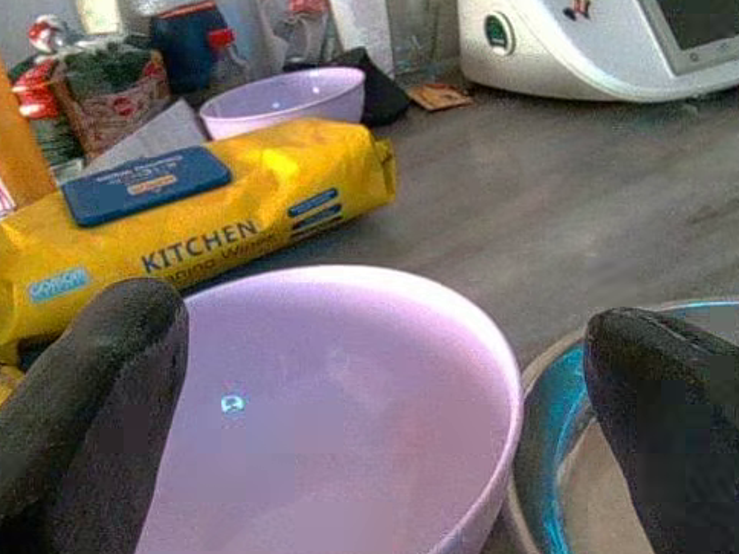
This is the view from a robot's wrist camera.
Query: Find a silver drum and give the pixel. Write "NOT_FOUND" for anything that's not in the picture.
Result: NOT_FOUND
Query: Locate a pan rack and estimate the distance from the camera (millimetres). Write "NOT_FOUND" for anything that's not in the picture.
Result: NOT_FOUND
